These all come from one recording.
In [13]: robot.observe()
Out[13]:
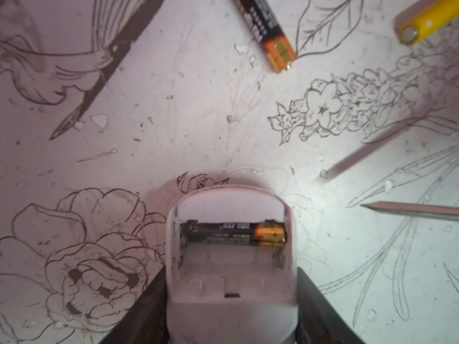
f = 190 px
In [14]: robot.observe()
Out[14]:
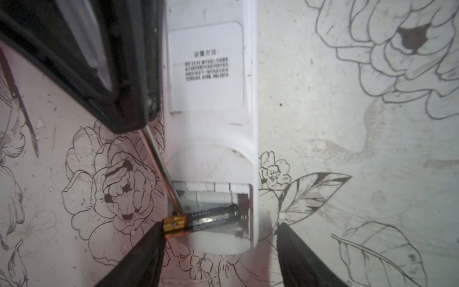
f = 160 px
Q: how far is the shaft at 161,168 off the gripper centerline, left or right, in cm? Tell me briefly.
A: 2.9cm left or so.
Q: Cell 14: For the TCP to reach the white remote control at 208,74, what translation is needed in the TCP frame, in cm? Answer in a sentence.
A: 0.5cm left, 7.8cm up and 3.0cm forward to get there.
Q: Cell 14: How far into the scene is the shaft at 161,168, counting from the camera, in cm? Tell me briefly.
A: 8.4cm, roughly.
